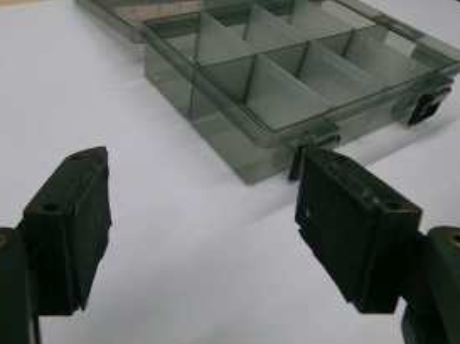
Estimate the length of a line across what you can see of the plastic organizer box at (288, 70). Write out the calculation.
Physical size ~ 21.5 cm
Opposite edges: (163, 90), (447, 45)
Apparent size = sqrt((447 - 163)**2 + (90 - 45)**2) = 288 px
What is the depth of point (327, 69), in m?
0.245
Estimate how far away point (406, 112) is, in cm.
26.4
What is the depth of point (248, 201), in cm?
20.1
